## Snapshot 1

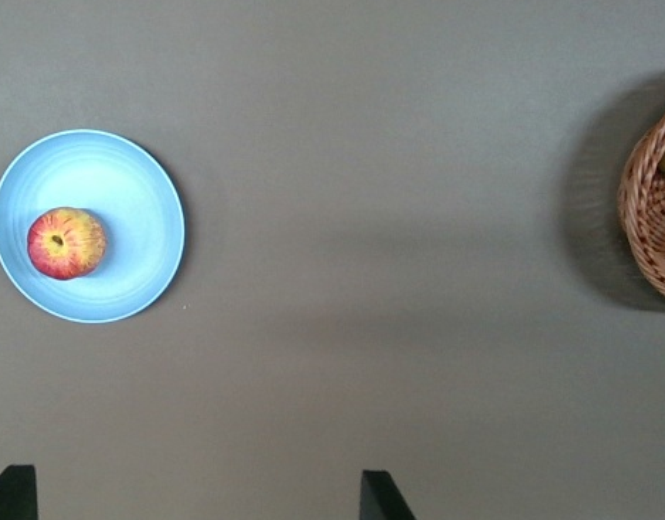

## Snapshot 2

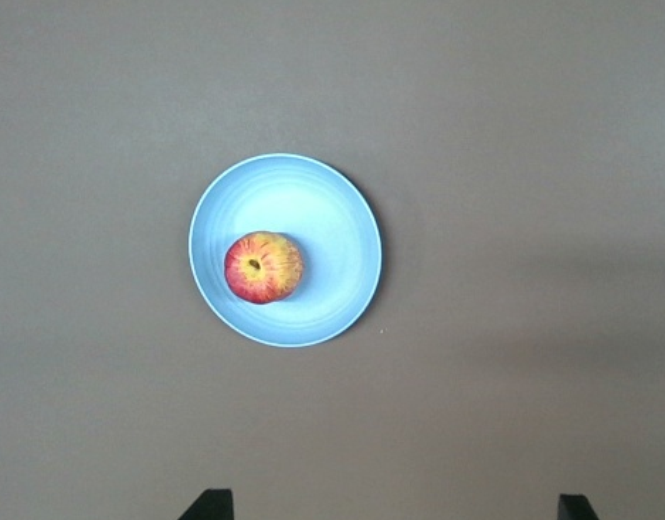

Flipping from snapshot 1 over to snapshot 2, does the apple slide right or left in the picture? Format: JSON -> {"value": "right"}
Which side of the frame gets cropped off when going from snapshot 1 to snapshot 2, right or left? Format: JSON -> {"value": "right"}
